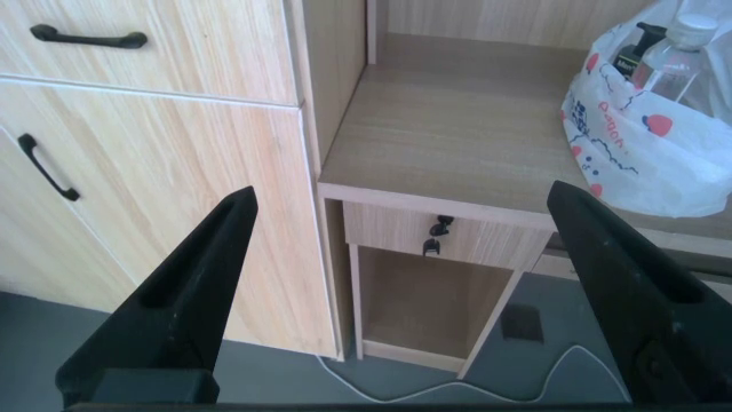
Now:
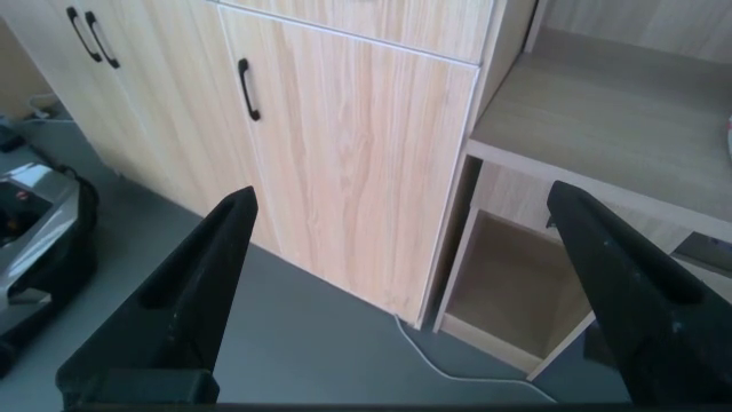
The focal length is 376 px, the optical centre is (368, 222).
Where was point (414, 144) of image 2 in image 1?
[264, 196]
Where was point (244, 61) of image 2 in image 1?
[27, 137]
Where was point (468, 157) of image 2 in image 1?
[326, 199]
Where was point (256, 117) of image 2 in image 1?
[74, 196]
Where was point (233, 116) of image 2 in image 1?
[47, 197]
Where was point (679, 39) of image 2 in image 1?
[509, 29]
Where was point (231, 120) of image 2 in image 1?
[47, 202]
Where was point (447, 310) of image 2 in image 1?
[364, 337]
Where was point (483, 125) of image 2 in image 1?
[332, 160]
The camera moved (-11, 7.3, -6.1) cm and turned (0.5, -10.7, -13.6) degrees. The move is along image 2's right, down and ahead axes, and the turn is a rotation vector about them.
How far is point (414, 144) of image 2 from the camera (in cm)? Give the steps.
In image 1: (264, 196)
Lens distortion: small
Without the rotation = (264, 196) rotated by (-0.5, 10.7, 13.6) degrees = (344, 185)
Disparity in x = 344 − 414 = -70 px
Pixels from centre = 344 − 368 = -24 px
Depth = (focal length × move right − pixels from centre × move ahead) / disparity = (376 × (-11) − (-24) × (-6.1)) / (-70) = (-4136 − 146.4) / (-70) = -4282.4 / (-70) = 61.2 cm
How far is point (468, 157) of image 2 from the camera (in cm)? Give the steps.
In image 1: (326, 199)
Lens distortion: small
Without the rotation = (326, 199) rotated by (-0.5, 10.7, 13.6) degrees = (402, 201)
Disparity in x = 402 − 468 = -66 px
Pixels from centre = 402 − 368 = 34 px
Depth = (focal length × move right − pixels from centre × move ahead) / disparity = (376 × (-11) − 34 × (-6.1)) / (-66) = (-4136 − (-207.4)) / (-66) = -3928.6 / (-66) = 59.5 cm
